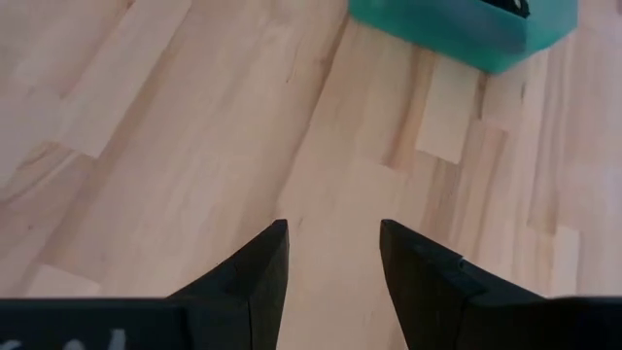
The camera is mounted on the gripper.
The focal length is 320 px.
[INFO] the spot at <330, 258> depth (cm): 23.7
[INFO] the spot at <518, 181> depth estimate (cm): 27.8
[INFO] less depth (the spot at <539, 225> vs the spot at <124, 285>): spot at <124, 285>
[INFO] the spot at <606, 153> observed depth (cm): 29.9
[INFO] direct distance the spot at <124, 285>–the spot at <539, 225> (cm): 33.2
[INFO] estimated depth of the spot at <370, 177> (cm): 26.0
[INFO] lens-to-spot at <433, 15> distance (cm): 26.8
[INFO] Euclidean distance the spot at <370, 177> to the spot at <606, 153> (cm): 24.0
